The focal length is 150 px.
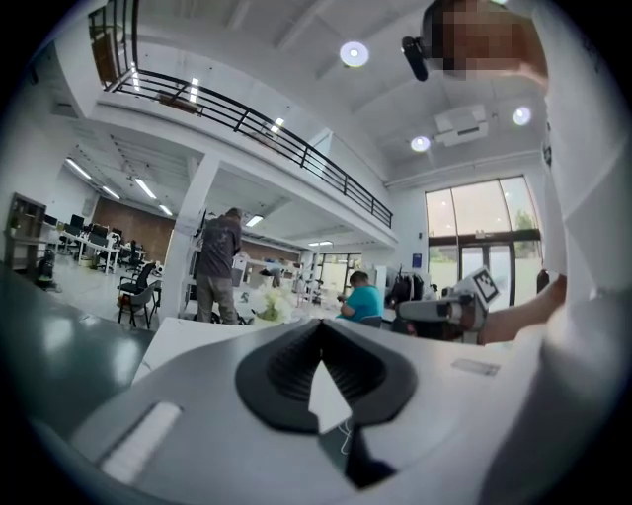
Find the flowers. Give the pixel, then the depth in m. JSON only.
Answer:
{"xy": [269, 305], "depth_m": 0.360}

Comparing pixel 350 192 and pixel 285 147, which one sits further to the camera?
pixel 350 192

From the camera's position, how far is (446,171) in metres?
3.39

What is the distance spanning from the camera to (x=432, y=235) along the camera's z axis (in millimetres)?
4070

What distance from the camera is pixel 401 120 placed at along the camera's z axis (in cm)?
322.1

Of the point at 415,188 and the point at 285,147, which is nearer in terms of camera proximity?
the point at 285,147

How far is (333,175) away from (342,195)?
71.8 cm

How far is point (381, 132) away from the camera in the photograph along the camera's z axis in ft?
12.58

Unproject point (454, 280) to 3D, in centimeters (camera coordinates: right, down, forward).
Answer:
(394.7, 96.0, 334.0)

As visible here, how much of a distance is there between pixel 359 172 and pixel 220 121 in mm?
3723

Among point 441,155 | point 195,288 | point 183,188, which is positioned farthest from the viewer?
point 441,155

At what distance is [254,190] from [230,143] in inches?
49.13

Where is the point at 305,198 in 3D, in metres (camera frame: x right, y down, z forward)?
(-0.208, -0.848, 2.505)

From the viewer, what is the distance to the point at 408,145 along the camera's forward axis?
3.97 metres

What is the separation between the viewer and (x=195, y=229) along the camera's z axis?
57.02 inches

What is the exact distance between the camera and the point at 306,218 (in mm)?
4125

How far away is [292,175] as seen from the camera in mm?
2301

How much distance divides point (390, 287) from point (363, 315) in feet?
12.03
